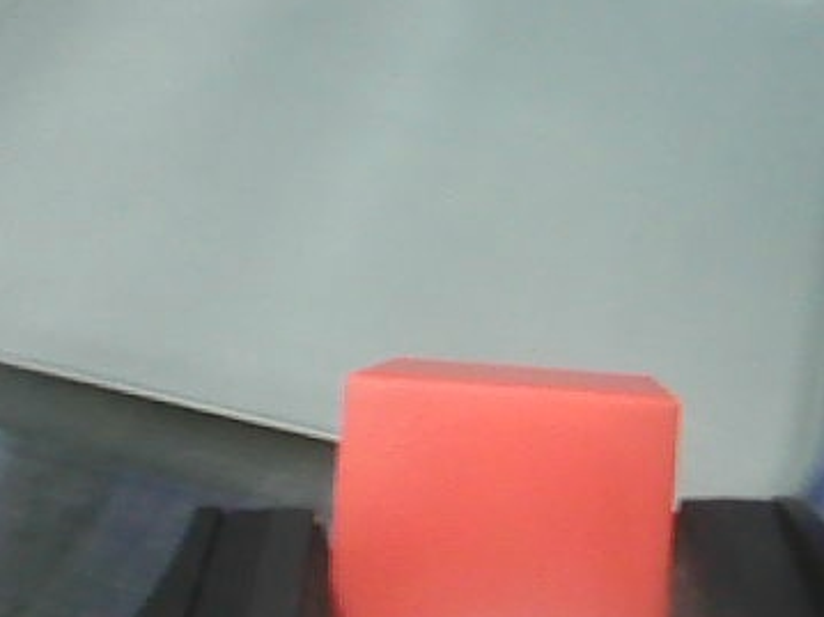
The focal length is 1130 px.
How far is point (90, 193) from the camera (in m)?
0.366
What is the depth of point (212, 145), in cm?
37.6
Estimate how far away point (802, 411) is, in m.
0.305
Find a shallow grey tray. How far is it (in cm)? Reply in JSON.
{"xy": [228, 129], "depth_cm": 38.0}
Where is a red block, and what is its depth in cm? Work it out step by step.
Location: (503, 519)
Endpoints: (333, 535), (669, 559)
Span in pixels = √((669 - 333)² + (559 - 535)²) = 337 px
Physical span ≈ 3.2 cm
Depth = focal length × physical span / span in pixels = 1130 × 3.2 / 337 = 10.7 cm
